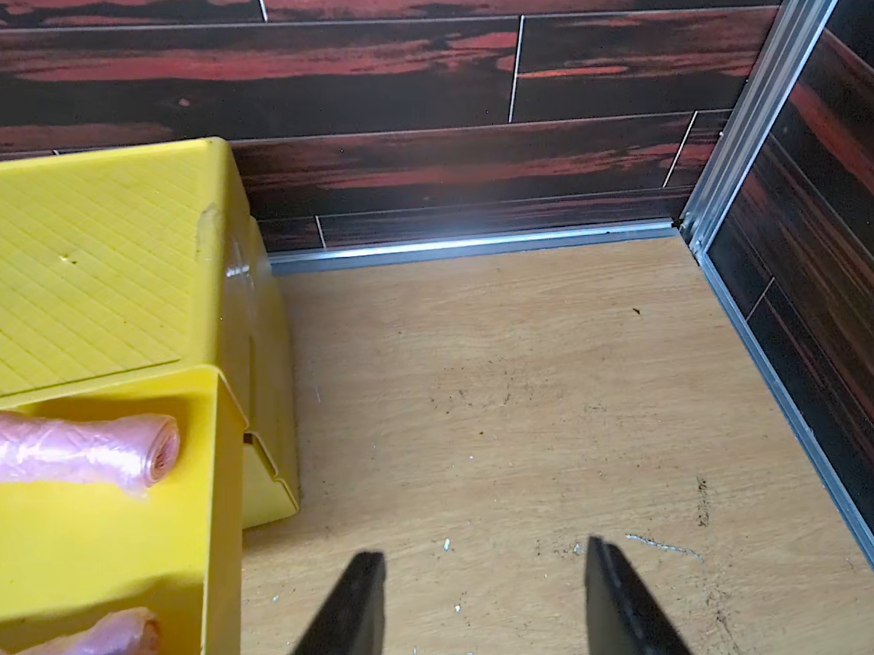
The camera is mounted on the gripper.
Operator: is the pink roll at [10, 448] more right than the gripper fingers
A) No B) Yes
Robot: A
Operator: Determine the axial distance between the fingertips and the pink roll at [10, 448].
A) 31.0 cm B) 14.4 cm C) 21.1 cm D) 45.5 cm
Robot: B
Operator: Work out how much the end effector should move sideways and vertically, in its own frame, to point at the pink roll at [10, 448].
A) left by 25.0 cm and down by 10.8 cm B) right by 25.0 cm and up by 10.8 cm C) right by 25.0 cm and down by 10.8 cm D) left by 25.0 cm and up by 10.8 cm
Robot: A
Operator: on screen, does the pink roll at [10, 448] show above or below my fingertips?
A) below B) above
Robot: B
